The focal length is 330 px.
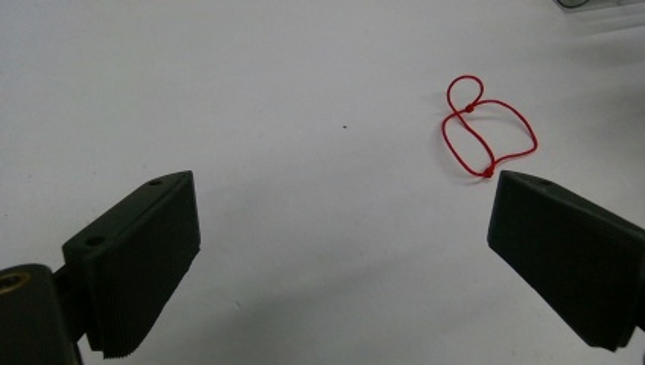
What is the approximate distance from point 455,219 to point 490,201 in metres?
0.023

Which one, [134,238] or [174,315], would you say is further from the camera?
[174,315]

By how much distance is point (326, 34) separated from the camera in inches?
7.83

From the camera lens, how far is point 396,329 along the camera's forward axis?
12.7 centimetres

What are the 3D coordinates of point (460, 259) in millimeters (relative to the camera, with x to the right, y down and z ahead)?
(60, 33, 144)

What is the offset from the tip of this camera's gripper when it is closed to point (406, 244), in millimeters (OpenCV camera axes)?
(27, 25, 32)

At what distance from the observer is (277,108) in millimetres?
168

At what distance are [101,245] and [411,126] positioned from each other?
5.88 inches

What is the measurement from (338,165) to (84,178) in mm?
109

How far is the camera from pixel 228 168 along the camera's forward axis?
5.84 inches

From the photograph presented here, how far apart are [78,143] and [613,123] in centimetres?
29.0

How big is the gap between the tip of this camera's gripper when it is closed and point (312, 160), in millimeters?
49

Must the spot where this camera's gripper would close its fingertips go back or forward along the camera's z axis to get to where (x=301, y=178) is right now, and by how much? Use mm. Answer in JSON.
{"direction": "forward", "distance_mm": 40}

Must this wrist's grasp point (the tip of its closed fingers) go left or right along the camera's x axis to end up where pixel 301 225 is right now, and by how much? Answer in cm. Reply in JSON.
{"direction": "left", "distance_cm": 1.9}

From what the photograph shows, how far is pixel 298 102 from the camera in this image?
17.2cm

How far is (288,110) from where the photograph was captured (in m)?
0.168

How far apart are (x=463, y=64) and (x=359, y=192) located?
117mm

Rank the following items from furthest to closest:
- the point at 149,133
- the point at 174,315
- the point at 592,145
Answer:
the point at 592,145, the point at 149,133, the point at 174,315

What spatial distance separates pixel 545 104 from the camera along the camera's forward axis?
0.650 feet

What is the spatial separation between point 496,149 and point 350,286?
0.361ft

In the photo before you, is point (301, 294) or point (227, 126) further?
point (227, 126)

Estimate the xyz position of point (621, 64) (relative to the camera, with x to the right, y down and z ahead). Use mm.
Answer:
(207, -82, 228)

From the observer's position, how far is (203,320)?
119 millimetres

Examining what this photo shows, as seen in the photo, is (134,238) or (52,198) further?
(52,198)

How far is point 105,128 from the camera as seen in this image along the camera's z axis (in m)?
0.149

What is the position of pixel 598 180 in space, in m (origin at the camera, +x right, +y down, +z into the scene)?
(0.149, -0.001, 0.176)

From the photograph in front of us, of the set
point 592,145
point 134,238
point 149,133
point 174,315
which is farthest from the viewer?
point 592,145
